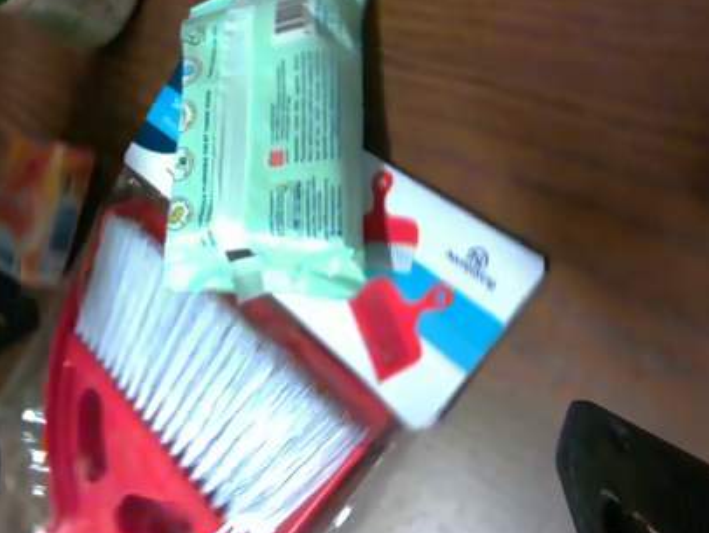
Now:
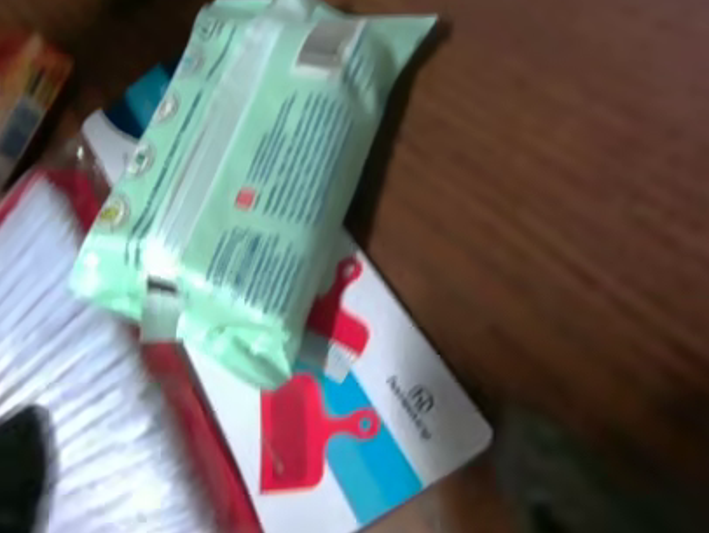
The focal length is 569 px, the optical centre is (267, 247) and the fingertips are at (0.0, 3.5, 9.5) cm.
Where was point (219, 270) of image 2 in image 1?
[278, 222]
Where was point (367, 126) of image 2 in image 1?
[352, 60]
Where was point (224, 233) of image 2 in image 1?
[270, 192]
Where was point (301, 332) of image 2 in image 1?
[362, 245]
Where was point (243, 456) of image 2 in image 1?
[354, 360]
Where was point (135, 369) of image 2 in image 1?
[243, 329]
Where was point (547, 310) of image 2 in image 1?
[549, 146]
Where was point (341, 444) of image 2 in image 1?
[428, 320]
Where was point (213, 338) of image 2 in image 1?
[295, 277]
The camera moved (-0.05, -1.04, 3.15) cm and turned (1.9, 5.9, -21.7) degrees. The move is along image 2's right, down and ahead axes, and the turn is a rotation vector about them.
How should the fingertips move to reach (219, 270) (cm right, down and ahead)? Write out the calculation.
Match in image 1: (278, 222)
Lens distortion: small
Corrected for the turn = (278, 222) rotated by (-1.9, -5.9, 21.7) degrees = (226, 235)
Shift in y = 235 - 270 = -35 px
Pixels from centre = 235 - 247 = -12 px
Depth = (focal length * move down - pixels from centre * move ahead) / shift = (569 * (-1.04) - (-12) * 3.15) / (-35) = (-591.76 - (-37.8)) / (-35) = -553.96 / (-35) = 15.8 cm
Right of the camera = (x - centre x) * depth / focal length = (219 - 267) * 15.8 / 569 = -1.3 cm
Down from the camera = (y - centre y) * depth / focal length = (270 - 247) * 15.8 / 569 = 0.6 cm
From the fingertips = (right, down, depth) - fingertips = (-1.3, 0.6, 15.8) - (0.0, 3.5, 9.5) = (-1.3, -2.9, 6.3) cm
Between the fingers? no
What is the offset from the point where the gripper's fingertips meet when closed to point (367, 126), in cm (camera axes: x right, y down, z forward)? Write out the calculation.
Match in image 1: (352, 60)
Lens distortion: small
Corrected for the turn = (352, 60) rotated by (-1.9, -5.9, 21.7) degrees = (351, 116)
Shift in x = 351 - 367 = -16 px
Pixels from centre = 351 - 267 = 84 px
Depth = (focal length * move right - pixels from centre * move ahead) / shift = (569 * (-0.05) - 84 * 3.15) / (-16) = (-28.45 - 264.6) / (-16) = -293.05 / (-16) = 18.3 cm
Right of the camera = (x - centre x) * depth / focal length = (367 - 267) * 18.3 / 569 = 3.2 cm
Down from the camera = (y - centre y) * depth / focal length = (126 - 247) * 18.3 / 569 = -3.9 cm
From the fingertips = (right, down, depth) - fingertips = (3.2, -3.9, 18.3) - (0.0, 3.5, 9.5) = (3.2, -7.4, 8.8) cm
Between the fingers? no
